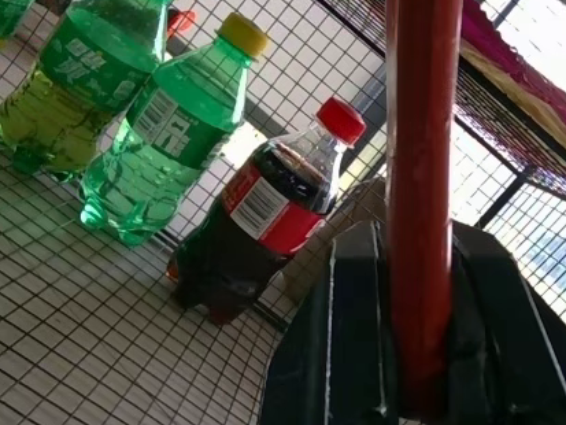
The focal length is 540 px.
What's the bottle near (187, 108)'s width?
2.2 inches.

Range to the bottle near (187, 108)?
12.2 inches.

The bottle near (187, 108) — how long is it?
5.8 inches.

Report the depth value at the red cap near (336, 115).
12.6 inches.

